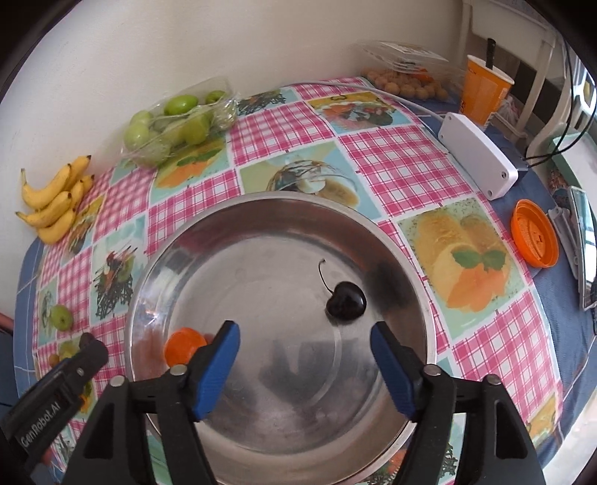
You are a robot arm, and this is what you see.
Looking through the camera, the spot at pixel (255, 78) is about 11.8 inches away.
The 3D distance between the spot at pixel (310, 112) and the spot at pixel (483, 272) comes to 11.7 inches.
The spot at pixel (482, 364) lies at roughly 5.3 inches from the camera.
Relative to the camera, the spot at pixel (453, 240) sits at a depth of 7.2 inches.
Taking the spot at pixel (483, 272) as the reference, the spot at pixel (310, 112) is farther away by 4.4 inches.
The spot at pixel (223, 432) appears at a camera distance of 5.5 inches.
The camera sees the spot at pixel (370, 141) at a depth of 9.4 inches.
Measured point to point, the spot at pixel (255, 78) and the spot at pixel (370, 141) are 9.8 inches apart.
